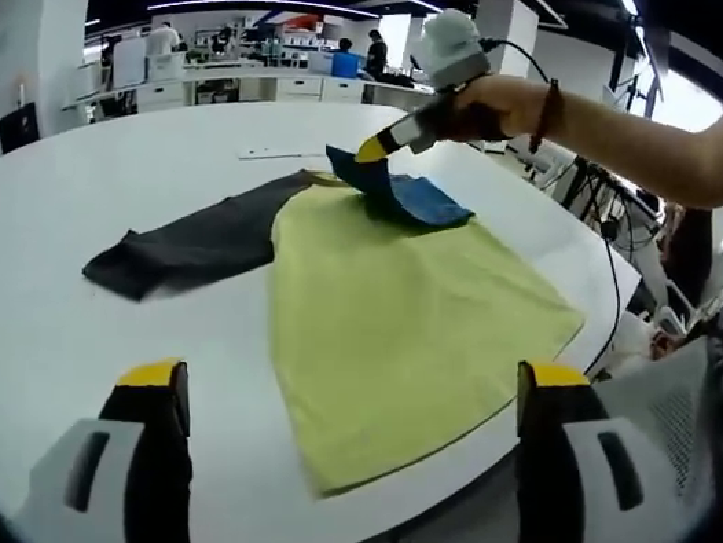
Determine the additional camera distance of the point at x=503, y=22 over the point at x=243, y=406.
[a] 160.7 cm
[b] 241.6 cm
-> b
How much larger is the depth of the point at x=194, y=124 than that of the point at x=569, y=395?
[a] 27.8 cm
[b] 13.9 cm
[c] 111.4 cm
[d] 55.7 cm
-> d
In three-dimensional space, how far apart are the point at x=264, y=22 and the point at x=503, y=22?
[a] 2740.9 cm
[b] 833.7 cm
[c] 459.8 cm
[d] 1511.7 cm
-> c
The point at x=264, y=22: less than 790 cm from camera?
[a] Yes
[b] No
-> a
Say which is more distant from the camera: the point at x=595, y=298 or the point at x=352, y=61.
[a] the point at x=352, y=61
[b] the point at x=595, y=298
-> a
